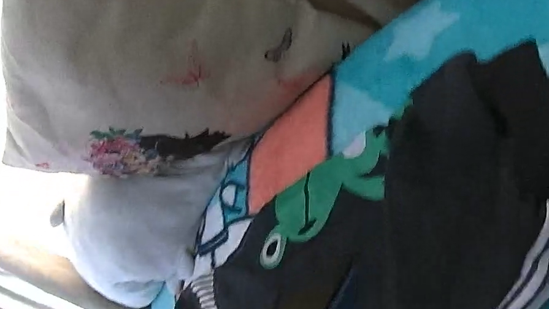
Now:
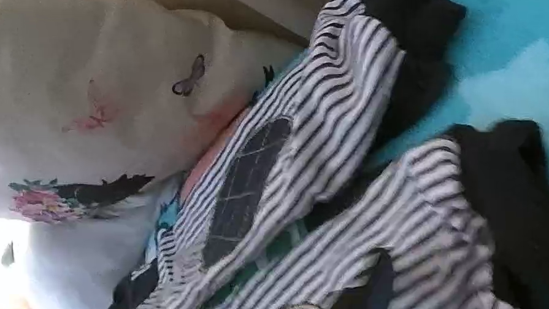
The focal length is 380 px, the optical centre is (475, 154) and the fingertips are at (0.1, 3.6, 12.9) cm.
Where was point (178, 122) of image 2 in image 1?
[264, 85]
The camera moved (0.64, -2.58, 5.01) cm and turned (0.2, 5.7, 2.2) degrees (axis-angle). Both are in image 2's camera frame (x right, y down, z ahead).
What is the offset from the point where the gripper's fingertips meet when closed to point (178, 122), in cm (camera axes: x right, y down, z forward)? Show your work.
In image 1: (264, 85)
Lens distortion: too large to triangulate
Depth by eye ≈ 20.7 cm
Right of the camera ≈ -21.1 cm
Down from the camera ≈ -2.3 cm
Offset = (right, down, depth) − fingertips = (-21.1, -2.3, 20.7) − (0.1, 3.6, 12.9) = (-21.2, -5.9, 7.8) cm
Between the fingers? no
